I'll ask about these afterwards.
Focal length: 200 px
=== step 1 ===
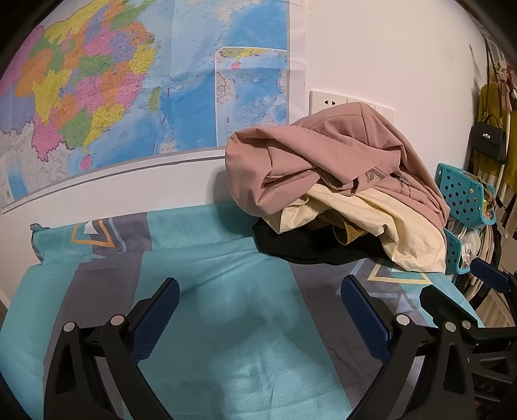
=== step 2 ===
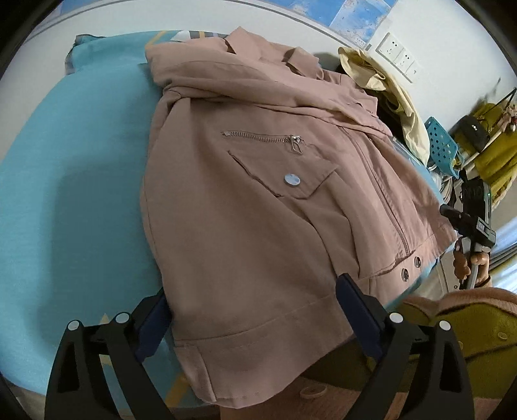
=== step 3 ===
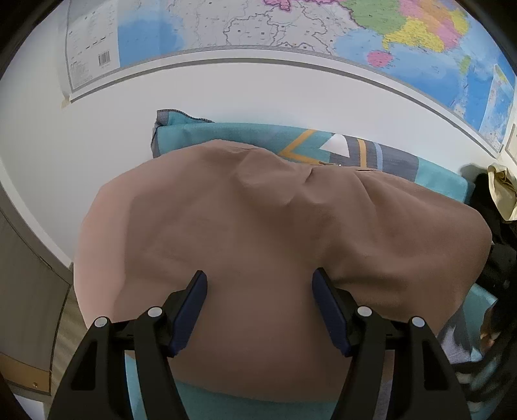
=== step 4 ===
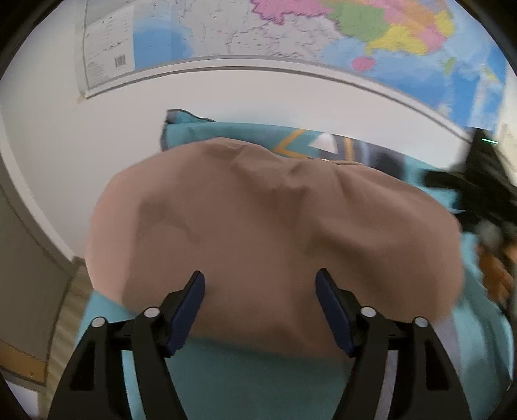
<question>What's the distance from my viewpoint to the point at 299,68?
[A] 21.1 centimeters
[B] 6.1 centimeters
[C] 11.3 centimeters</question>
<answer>[A] 21.1 centimeters</answer>
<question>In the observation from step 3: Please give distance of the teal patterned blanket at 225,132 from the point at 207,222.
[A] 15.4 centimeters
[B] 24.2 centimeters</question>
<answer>[A] 15.4 centimeters</answer>
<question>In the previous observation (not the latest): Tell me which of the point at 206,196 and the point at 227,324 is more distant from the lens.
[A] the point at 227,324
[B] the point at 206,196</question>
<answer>[B] the point at 206,196</answer>
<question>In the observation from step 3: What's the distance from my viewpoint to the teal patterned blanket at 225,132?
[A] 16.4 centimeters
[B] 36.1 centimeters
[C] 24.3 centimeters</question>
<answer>[C] 24.3 centimeters</answer>
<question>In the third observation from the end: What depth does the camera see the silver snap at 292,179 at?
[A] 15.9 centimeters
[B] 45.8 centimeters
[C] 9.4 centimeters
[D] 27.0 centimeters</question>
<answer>[A] 15.9 centimeters</answer>
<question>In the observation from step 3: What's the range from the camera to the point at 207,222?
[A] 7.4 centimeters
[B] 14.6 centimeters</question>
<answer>[B] 14.6 centimeters</answer>
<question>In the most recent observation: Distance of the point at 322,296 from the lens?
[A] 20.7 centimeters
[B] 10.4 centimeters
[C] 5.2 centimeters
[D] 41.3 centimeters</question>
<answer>[B] 10.4 centimeters</answer>
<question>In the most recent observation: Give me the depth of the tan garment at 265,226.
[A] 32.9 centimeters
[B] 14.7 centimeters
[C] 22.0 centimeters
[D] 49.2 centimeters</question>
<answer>[B] 14.7 centimeters</answer>
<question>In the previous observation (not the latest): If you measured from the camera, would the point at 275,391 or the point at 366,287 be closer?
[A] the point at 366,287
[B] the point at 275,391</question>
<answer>[B] the point at 275,391</answer>
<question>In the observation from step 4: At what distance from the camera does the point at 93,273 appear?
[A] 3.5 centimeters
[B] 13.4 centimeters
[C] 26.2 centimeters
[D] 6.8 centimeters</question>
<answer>[B] 13.4 centimeters</answer>
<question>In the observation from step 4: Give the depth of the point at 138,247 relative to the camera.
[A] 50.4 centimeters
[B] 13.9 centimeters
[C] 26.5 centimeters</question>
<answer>[B] 13.9 centimeters</answer>
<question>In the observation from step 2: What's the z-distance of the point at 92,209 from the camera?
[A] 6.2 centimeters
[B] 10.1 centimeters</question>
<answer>[B] 10.1 centimeters</answer>
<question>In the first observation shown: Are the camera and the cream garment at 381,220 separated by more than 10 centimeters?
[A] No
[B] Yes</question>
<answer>[B] Yes</answer>
